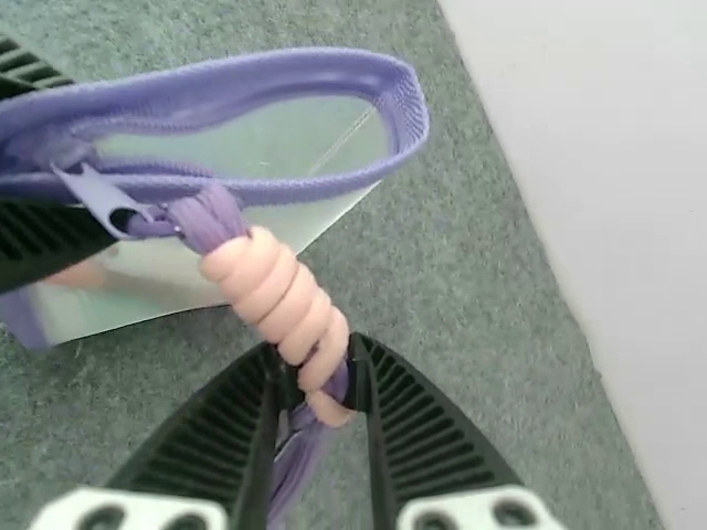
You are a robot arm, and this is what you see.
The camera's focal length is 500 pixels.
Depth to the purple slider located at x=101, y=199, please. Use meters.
around 0.105 m

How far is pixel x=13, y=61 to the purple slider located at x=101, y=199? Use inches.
around 1.4 in

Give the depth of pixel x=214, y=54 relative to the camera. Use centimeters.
around 33.9 cm

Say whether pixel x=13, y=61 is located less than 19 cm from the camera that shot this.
yep

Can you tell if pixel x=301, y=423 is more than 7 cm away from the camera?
yep

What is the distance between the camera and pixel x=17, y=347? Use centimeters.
around 26.4 cm

